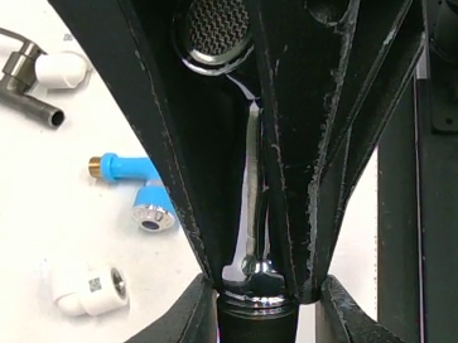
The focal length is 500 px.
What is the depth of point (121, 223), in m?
0.457
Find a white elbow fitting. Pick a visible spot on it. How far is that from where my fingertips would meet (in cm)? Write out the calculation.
Where the fingertips would meet: at (268, 285), depth ~ 14.9 cm
White elbow fitting: at (85, 290), depth ~ 40.1 cm
Forward = object depth - fingertip depth = 40.1 - 14.9 = 25.2 cm
Right of the fingertips ~ -15.2 cm
Down from the fingertips ~ 3.4 cm
Straight-line distance = sqrt(forward**2 + right**2 + down**2) = sqrt(25.2**2 + (-15.2)**2 + 3.4**2) = 29.6 cm
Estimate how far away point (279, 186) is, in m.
0.108
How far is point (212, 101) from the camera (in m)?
0.115
